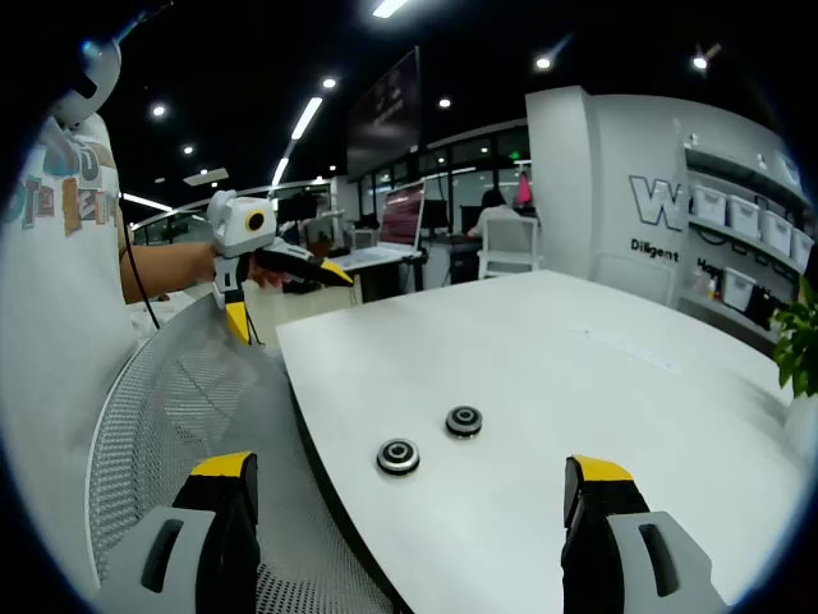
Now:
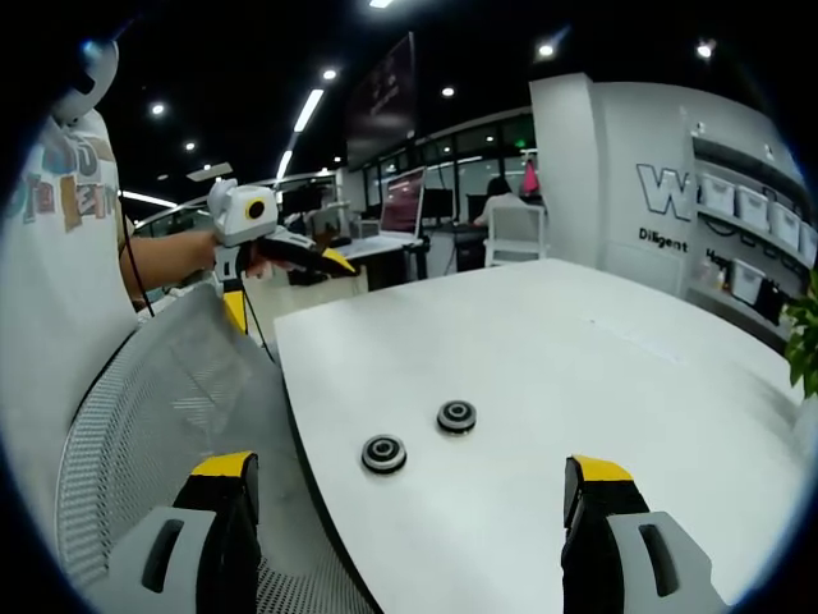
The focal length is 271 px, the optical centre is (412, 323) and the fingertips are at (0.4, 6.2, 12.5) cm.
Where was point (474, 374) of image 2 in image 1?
[476, 381]
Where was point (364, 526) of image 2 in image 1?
[383, 524]
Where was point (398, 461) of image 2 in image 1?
[412, 463]
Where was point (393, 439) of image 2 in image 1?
[406, 442]
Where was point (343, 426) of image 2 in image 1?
[356, 431]
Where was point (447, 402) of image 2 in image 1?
[455, 407]
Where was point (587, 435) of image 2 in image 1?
[585, 440]
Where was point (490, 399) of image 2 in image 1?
[493, 405]
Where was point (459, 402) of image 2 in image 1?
[466, 407]
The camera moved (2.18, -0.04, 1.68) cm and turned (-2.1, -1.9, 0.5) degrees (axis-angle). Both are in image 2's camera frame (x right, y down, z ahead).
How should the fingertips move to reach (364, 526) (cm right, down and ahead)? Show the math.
Match in image 1: (383, 524)
Lens distortion: too large to triangulate
Depth by eye ≈ 17.8 cm
Right of the camera ≈ -4.0 cm
Down from the camera ≈ 17.0 cm
Offset = (right, down, depth) − fingertips = (-4.0, 17.0, 17.8) − (0.4, 6.2, 12.5) = (-4.4, 10.8, 5.3) cm
Between the fingers? no
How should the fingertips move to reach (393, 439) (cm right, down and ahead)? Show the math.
Match in image 1: (406, 442)
Lens distortion: small
Corrected for the turn = (406, 442) rotated by (2.1, 1.9, -0.5) degrees = (416, 430)
Shift in x = 416 − 393 = 23 px
Pixels from centre = 416 − 412 = 4 px
Depth = (focal length × move right − pixels from centre × move ahead) / shift = (271 × 2.18 − 4 × 1.68) / 23 = (590.78 − 6.72) / 23 = 584.06 / 23 = 25.4 cm
Right of the camera ≈ -2.0 cm
Down from the camera ≈ 11.6 cm
Offset = (right, down, depth) − fingertips = (-2.0, 11.6, 25.4) − (0.4, 6.2, 12.5) = (-2.4, 5.4, 12.9) cm
Between the fingers? no
